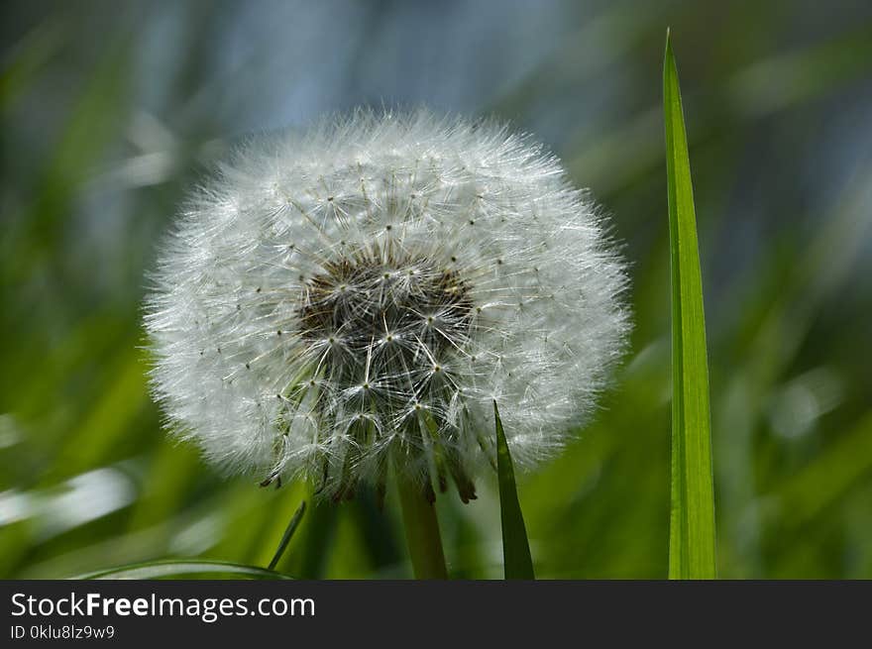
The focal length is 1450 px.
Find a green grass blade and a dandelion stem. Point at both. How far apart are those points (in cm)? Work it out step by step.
Green grass blade: pixel (687, 357), depth ≈ 12.7 cm
Dandelion stem: pixel (421, 529), depth ≈ 14.3 cm
Difference in the image plane ≈ 2.9 cm
Depth difference = 14.3 - 12.7 = 1.6 cm
Total distance = √(difference in the image plane² + depth difference²) = √(2.9² + 1.6²) = 3.3 cm
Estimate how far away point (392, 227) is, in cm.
15.6
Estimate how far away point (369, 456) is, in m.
0.146
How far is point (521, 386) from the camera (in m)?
0.156
